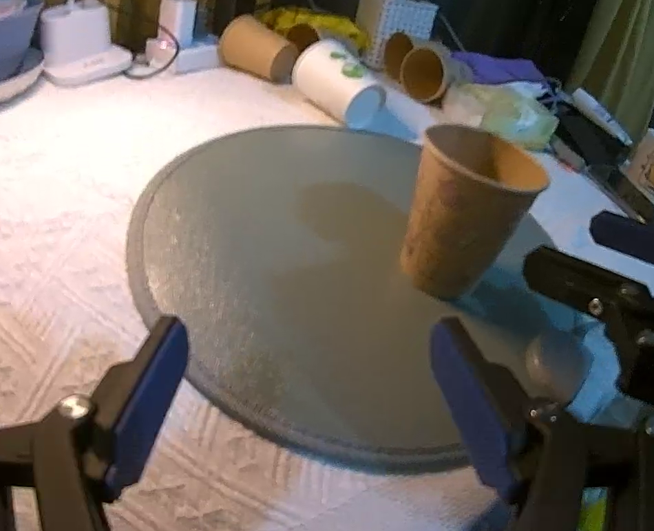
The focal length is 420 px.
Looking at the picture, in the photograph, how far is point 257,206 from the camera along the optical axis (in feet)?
0.901

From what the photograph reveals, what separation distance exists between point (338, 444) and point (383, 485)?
0.087 feet

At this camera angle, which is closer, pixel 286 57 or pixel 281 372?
pixel 281 372

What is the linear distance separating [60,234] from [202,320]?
0.348ft

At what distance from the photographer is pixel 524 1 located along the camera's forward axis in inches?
37.76

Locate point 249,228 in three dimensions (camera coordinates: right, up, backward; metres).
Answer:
(-0.048, 0.022, -0.255)

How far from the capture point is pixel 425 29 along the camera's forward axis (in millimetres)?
560

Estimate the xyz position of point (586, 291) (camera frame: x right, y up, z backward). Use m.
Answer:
(0.092, -0.012, -0.129)

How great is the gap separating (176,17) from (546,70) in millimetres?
1057

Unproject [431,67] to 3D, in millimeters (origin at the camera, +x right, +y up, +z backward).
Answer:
(138, 251, -489)

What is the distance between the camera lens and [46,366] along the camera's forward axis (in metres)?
0.155

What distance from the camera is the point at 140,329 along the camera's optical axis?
0.186m

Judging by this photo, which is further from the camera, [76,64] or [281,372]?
[76,64]

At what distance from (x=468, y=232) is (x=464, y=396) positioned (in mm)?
125

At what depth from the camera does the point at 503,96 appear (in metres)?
0.423

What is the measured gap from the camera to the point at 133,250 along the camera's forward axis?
219 mm

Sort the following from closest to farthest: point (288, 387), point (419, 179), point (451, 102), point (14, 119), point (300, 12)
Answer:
point (288, 387)
point (419, 179)
point (14, 119)
point (451, 102)
point (300, 12)

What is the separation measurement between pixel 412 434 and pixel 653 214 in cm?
44.4

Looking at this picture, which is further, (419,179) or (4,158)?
(4,158)

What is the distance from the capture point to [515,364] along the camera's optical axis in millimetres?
215

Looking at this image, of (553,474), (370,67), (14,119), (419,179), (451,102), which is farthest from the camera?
(370,67)

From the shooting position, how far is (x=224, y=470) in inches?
5.87

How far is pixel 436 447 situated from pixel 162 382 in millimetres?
129
